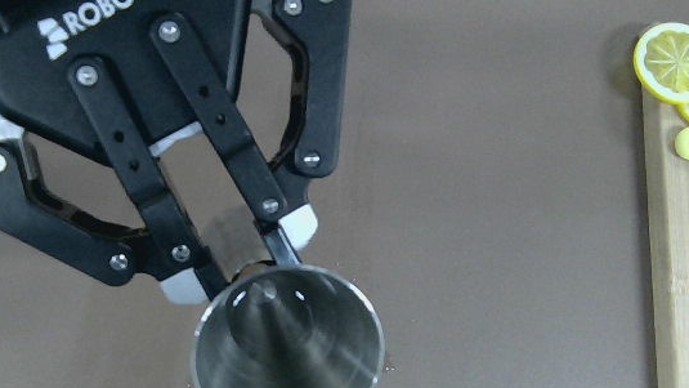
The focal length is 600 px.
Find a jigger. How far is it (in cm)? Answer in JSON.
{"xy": [290, 346], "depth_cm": 17.6}
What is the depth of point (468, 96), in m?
0.412
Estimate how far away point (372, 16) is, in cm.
40.7
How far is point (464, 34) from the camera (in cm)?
41.4
